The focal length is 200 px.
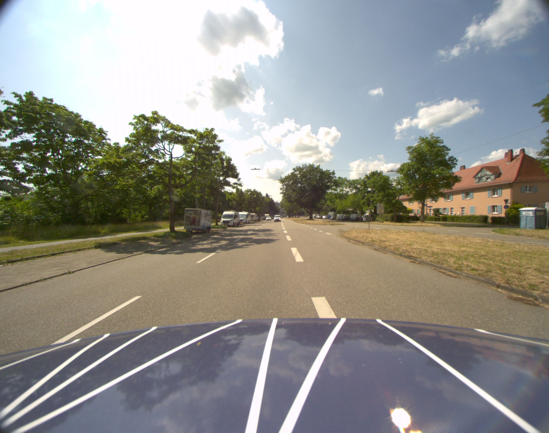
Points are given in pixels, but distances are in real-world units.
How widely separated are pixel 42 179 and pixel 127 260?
2186 centimetres

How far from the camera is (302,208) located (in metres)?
64.6

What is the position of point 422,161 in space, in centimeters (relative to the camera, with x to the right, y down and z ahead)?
(2216, -827, 3007)

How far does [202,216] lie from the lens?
19.0 meters

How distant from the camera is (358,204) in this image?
67266 millimetres

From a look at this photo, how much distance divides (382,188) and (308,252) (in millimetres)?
34006

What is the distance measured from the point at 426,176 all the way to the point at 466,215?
696 inches

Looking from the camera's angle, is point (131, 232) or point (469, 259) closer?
point (469, 259)

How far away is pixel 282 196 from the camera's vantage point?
67147 millimetres

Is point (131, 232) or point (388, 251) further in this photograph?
point (131, 232)

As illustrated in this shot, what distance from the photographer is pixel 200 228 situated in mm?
18750

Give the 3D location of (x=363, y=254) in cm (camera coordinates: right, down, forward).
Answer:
(387, 167, 870)

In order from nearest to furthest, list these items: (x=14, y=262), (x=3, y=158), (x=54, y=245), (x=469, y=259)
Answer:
(x=469, y=259)
(x=14, y=262)
(x=54, y=245)
(x=3, y=158)

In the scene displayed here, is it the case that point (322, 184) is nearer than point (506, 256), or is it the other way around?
point (506, 256)

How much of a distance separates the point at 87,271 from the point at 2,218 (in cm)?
2186

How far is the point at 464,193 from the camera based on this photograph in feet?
126

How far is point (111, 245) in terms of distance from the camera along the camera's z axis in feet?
37.0

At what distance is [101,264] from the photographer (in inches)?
306

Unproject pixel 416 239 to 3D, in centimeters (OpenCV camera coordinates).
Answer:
(845, 139, 1195)

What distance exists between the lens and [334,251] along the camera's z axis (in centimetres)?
960

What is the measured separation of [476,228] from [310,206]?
34354 millimetres

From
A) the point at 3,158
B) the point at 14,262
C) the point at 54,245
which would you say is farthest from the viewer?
the point at 3,158

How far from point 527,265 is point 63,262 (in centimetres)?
1565
